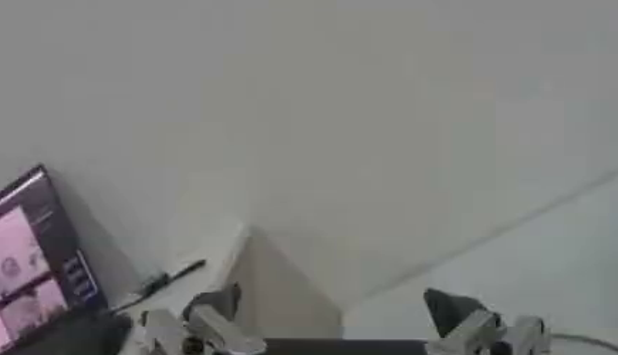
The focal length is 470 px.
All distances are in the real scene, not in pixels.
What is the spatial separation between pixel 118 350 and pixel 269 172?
1.019 feet

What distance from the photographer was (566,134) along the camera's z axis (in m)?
0.636

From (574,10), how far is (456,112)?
0.189 meters

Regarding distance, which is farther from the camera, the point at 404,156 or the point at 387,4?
the point at 404,156

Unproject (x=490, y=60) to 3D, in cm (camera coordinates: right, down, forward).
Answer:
(24.0, -15.4, 61.6)

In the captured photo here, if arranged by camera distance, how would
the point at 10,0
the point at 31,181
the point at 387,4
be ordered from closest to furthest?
the point at 387,4 < the point at 10,0 < the point at 31,181

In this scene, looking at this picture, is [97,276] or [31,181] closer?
[31,181]

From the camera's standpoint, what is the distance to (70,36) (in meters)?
0.667

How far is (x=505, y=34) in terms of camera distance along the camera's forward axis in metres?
0.605

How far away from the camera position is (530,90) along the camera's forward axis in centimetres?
62.4

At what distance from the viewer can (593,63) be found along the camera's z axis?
60.5cm

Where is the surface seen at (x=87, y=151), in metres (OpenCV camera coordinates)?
(-0.342, -0.040, 0.722)

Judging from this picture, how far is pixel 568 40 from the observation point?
23.58 inches

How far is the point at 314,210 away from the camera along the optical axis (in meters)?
0.713

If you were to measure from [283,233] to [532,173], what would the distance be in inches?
14.71

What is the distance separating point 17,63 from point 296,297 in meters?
0.552

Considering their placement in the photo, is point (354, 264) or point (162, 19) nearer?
point (162, 19)

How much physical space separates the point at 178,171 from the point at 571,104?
0.566 m

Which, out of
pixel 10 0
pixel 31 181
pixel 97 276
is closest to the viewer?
pixel 10 0

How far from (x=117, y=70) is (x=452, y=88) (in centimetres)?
47.4

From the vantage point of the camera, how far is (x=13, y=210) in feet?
2.438

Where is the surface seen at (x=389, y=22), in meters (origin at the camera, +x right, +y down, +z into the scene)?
(0.107, -0.204, 0.614)

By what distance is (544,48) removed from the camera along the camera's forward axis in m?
0.605
